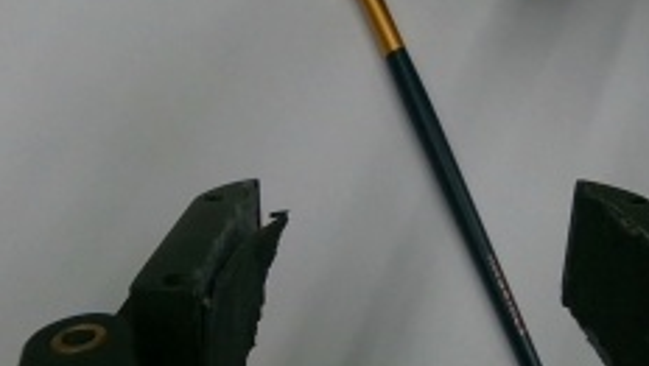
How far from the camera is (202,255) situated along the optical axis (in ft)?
0.26

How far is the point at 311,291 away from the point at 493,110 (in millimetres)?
84

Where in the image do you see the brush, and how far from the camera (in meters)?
(443, 149), 0.185 meters

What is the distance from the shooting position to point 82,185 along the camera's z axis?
180 millimetres

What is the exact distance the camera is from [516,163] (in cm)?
19.0

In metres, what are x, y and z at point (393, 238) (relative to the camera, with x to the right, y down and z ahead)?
(0.020, 0.017, 0.179)

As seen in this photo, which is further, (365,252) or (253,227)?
(365,252)

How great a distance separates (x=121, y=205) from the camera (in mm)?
179

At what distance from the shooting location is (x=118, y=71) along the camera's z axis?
0.634ft

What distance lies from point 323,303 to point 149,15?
4.28 inches

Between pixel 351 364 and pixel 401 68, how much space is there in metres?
0.09

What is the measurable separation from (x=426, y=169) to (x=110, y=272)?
9.7 cm

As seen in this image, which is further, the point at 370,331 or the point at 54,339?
the point at 370,331

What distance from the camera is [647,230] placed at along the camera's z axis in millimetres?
80

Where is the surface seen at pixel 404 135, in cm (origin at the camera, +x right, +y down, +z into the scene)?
(2.5, -1.5, 19.1)

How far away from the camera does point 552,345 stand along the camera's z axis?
0.560 ft

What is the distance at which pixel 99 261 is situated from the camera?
0.17 meters

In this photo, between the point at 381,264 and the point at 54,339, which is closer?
the point at 54,339
